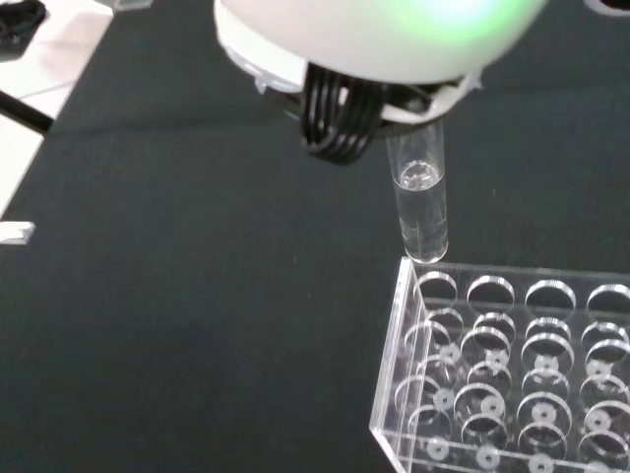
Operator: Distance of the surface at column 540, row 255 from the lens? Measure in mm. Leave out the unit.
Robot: 345
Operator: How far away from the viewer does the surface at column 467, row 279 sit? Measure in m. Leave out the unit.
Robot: 0.330
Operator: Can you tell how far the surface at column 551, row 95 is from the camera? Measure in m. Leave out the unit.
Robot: 0.409
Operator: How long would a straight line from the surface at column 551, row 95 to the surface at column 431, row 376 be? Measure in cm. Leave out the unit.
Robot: 21.6
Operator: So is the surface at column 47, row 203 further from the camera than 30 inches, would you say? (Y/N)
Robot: N
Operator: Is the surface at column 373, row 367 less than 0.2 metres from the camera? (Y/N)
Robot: N
